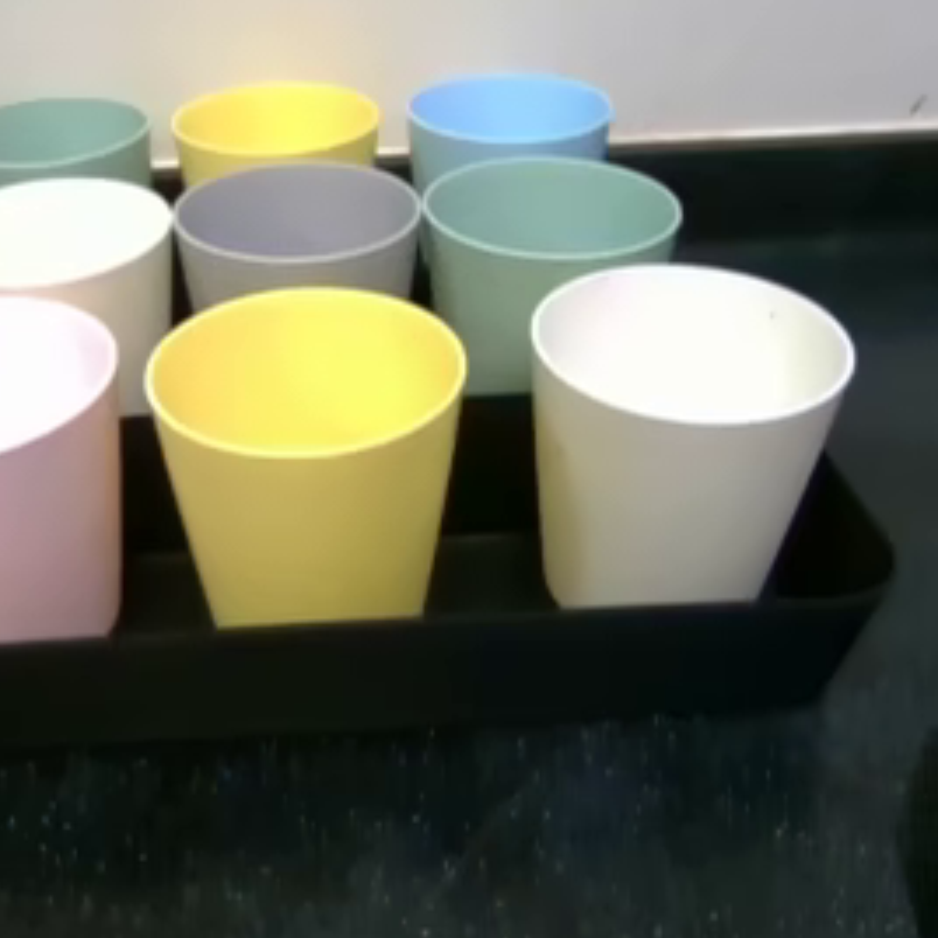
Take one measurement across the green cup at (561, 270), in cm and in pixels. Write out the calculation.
Real size ≈ 6.4 cm
Edge pixels: (436, 284), (662, 260)
Size in pixels = √((662 - 436)² + (284 - 260)²) = 227 px
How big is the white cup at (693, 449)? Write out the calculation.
Real size ≈ 8.8 cm
Edge pixels: (693, 267), (693, 600)
Size in pixels = 600 - 267 = 333 px
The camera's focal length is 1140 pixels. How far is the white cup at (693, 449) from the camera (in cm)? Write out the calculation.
Distance = focal length × real size / size in pixels = 1140 × 8.8 / 333 = 30.1 cm
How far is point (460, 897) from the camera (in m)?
0.248
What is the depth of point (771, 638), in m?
0.272
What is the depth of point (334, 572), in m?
0.261
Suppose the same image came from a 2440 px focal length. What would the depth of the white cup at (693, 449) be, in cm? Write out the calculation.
Distance = focal length × real size / size in pixels = 2440 × 8.8 / 333 = 64.5 cm
